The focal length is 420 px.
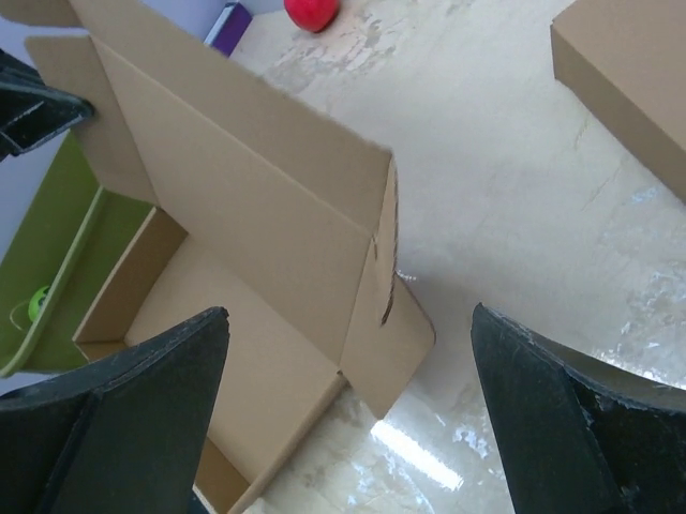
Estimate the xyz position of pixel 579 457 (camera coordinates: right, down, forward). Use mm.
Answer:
(42, 36, 78)

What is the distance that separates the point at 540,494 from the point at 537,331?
0.842 ft

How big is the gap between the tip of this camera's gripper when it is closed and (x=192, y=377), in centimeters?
5.6

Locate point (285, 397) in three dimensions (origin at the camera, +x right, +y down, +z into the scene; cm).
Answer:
(-6.8, 13.9, 43.5)

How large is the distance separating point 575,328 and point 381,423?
0.602 feet

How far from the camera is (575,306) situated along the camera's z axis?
0.319 metres

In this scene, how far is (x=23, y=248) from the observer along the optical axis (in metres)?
0.694

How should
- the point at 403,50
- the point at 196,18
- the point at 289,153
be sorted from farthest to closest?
the point at 196,18 → the point at 403,50 → the point at 289,153

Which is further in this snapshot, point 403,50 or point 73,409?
point 403,50

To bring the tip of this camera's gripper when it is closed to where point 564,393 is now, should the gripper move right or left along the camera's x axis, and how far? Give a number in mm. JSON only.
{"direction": "right", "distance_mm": 44}

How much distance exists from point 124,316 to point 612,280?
19.51 inches

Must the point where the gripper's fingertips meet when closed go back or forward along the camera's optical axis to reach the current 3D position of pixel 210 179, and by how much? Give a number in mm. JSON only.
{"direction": "forward", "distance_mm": 154}

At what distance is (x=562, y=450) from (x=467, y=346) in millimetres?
281

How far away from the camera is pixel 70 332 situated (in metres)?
0.539

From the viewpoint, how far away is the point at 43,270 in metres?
0.721

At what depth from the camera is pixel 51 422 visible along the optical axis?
6.2cm

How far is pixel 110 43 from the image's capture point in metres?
0.272

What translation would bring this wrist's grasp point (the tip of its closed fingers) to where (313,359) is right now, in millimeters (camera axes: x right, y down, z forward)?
(-37, 79, 279)

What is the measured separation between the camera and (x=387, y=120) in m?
0.503

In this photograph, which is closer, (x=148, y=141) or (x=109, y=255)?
(x=148, y=141)

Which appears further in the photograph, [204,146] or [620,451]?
[204,146]

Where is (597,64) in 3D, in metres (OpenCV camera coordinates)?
(0.180, -0.145, 0.304)

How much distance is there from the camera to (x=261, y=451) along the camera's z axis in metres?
0.436

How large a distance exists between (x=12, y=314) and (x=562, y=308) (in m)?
0.811

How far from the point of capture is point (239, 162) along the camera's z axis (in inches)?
10.14

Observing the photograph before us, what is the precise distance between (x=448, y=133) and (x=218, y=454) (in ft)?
1.384

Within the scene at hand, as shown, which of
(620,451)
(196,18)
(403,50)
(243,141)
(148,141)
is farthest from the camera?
(196,18)
